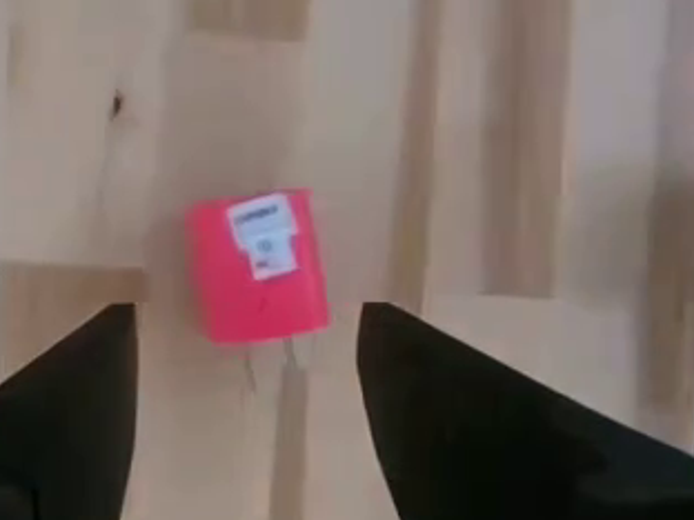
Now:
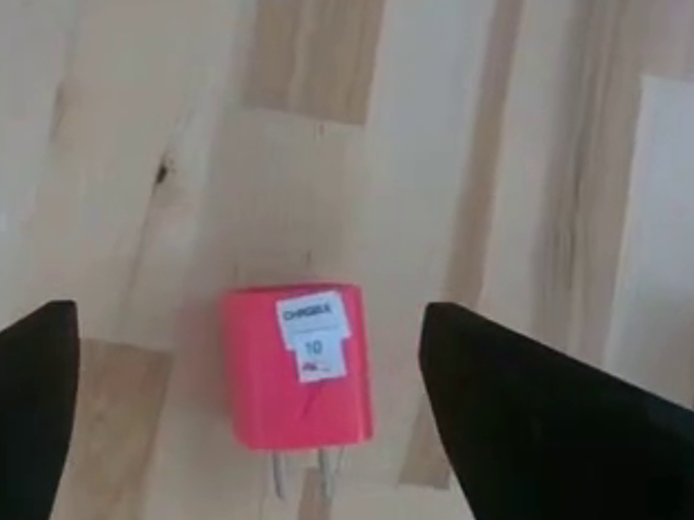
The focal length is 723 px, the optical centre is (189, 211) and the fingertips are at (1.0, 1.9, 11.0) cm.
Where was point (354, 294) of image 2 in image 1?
[301, 194]
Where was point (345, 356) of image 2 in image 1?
[295, 252]
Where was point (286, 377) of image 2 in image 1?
[242, 277]
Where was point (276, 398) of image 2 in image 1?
[235, 297]
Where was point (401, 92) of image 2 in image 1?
[338, 3]
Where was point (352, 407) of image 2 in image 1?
[306, 298]
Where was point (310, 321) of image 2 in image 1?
[260, 222]
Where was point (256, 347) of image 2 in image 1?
[212, 252]
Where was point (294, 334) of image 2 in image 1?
[246, 236]
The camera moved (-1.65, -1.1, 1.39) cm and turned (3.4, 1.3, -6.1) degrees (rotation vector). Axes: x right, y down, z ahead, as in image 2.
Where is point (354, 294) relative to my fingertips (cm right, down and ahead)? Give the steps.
Same point in image 1: (301, 194)
Lens distortion: small
Corrected for the turn = (301, 194) rotated by (-3.4, -1.3, 6.1) degrees = (283, 248)
Parallax in x = 283 - 354 = -71 px
Pixels from centre = 283 - 189 = 94 px
Depth = (focal length · move right - pixels from centre · move ahead) / parallax = (723 · (-1.65) - 94 · 1.39) / (-71) = (-1192.95 - 130.66) / (-71) = -1323.61 / (-71) = 18.6 cm
Right of the camera = (x - centre x) · depth / focal length = (354 - 189) · 18.6 / 723 = 4.2 cm
Down from the camera = (y - centre y) · depth / focal length = (294 - 211) · 18.6 / 723 = 2.1 cm
From the fingertips = (right, down, depth) - fingertips = (4.2, 2.1, 18.6) - (1.0, 1.9, 11.0) = (3.2, 0.2, 7.6) cm
Between the fingers? no
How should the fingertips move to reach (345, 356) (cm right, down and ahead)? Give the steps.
Same point in image 1: (295, 252)
Lens distortion: small
Corrected for the turn = (295, 252) rotated by (-3.4, -1.3, 6.1) degrees = (272, 305)
Parallax in x = 272 - 345 = -73 px
Pixels from centre = 272 - 189 = 83 px
Depth = (focal length · move right - pixels from centre · move ahead) / parallax = (723 · (-1.65) - 83 · 1.39) / (-73) = (-1192.95 - 115.37) / (-73) = -1308.32 / (-73) = 17.9 cm
Right of the camera = (x - centre x) · depth / focal length = (345 - 189) · 17.9 / 723 = 3.9 cm
Down from the camera = (y - centre y) · depth / focal length = (356 - 211) · 17.9 / 723 = 3.6 cm
From the fingertips = (right, down, depth) - fingertips = (3.9, 3.6, 17.9) - (1.0, 1.9, 11.0) = (2.9, 1.7, 6.9) cm
Between the fingers? no
